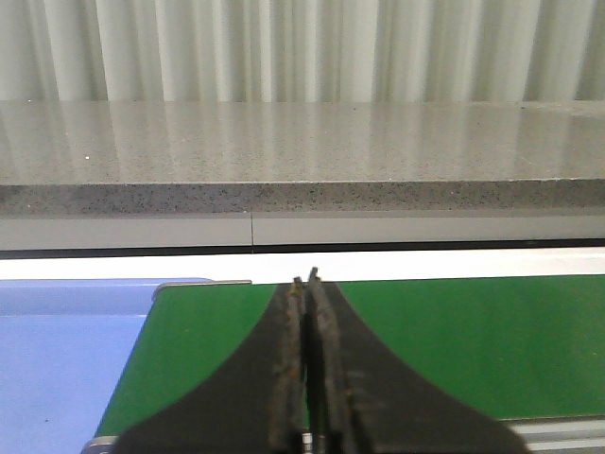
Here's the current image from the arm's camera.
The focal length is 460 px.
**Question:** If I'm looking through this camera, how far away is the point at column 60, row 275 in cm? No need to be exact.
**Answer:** around 50 centimeters

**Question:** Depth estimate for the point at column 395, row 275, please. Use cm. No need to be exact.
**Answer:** around 52 centimeters

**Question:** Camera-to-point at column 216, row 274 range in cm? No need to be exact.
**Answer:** around 51 centimeters

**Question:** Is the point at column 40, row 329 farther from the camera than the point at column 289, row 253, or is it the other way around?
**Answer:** the point at column 289, row 253

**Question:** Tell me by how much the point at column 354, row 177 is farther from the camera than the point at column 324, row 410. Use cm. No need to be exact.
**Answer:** around 47 centimeters

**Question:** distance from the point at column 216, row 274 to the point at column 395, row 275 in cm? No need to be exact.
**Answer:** around 20 centimeters

